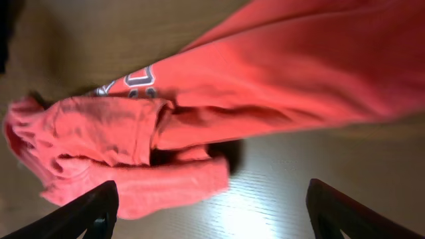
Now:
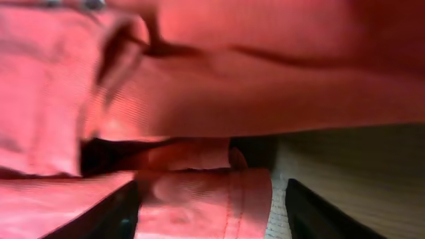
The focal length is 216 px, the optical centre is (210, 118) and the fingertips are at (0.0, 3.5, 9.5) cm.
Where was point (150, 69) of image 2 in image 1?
[174, 119]
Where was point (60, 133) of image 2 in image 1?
[143, 147]
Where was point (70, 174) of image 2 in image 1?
[146, 164]
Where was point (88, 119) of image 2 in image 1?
[153, 141]
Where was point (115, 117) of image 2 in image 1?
[162, 139]
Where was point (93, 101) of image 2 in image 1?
[154, 133]
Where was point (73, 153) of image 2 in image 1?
[148, 155]
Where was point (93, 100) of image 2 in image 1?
[154, 133]
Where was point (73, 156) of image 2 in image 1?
[148, 156]
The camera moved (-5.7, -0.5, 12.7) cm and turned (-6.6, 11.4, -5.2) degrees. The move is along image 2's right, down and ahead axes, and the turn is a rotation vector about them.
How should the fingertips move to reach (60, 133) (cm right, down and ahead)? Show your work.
In image 1: (143, 147)
Lens distortion: small
With the camera's turn undone = (143, 147) rotated by (6.6, -11.4, 5.2) degrees = (91, 115)
Parallax in x = 91 - 60 = 31 px
Pixels from centre = 91 - 210 = -119 px
Depth = (focal length * move right - pixels from centre * move ahead) / parallax = (216 * (-5.7) - (-119) * 12.7) / 31 = (-1231.2 - (-1511.3)) / 31 = 280.1 / 31 = 9.0 cm
Right of the camera = (x - centre x) * depth / focal length = (60 - 210) * 9.0 / 216 = -6.2 cm
Down from the camera = (y - centre y) * depth / focal length = (133 - 118) * 9.0 / 216 = 0.6 cm
Offset = (right, down, depth) - fingertips = (-6.2, 0.6, 9.0) - (0.0, 3.5, 9.5) = (-6.2, -2.9, -0.5) cm
Between the fingers? no
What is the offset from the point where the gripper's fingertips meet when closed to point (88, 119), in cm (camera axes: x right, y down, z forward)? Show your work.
In image 1: (153, 141)
Lens distortion: small
With the camera's turn undone = (153, 141) rotated by (6.6, -11.4, 5.2) degrees = (103, 109)
Parallax in x = 103 - 88 = 15 px
Pixels from centre = 103 - 210 = -107 px
Depth = (focal length * move right - pixels from centre * move ahead) / parallax = (216 * (-5.7) - (-107) * 12.7) / 15 = (-1231.2 - (-1358.9)) / 15 = 127.7 / 15 = 8.5 cm
Right of the camera = (x - centre x) * depth / focal length = (88 - 210) * 8.5 / 216 = -4.8 cm
Down from the camera = (y - centre y) * depth / focal length = (119 - 118) * 8.5 / 216 = 0.0 cm
Offset = (right, down, depth) - fingertips = (-4.8, 0.0, 8.5) - (0.0, 3.5, 9.5) = (-4.8, -3.5, -1.0) cm
Between the fingers? no
